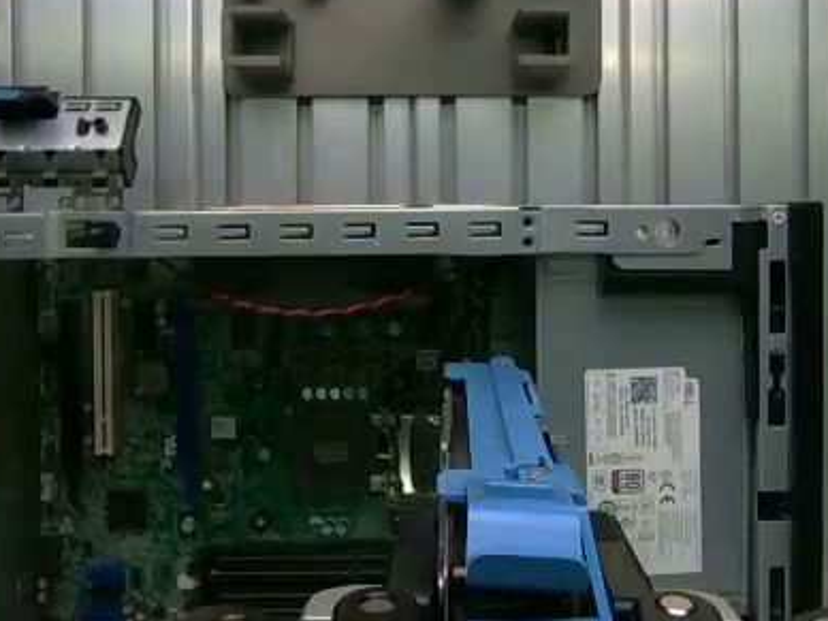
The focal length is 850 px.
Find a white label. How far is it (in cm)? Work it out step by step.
Position in the image: (643, 410)
Edge pixels: (587, 472), (698, 470)
Size in the image = √((698 − 587)² + (472 − 470)²) = 111 px
Physical size ≈ 4.1 cm
Distance = focal length × physical size / size in the image = 850 × 4.1 / 111 = 31.4 cm
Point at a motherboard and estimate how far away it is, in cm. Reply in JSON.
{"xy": [244, 421], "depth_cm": 45.2}
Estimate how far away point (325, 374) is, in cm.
45.2
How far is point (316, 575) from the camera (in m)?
0.451
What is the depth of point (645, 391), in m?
0.313
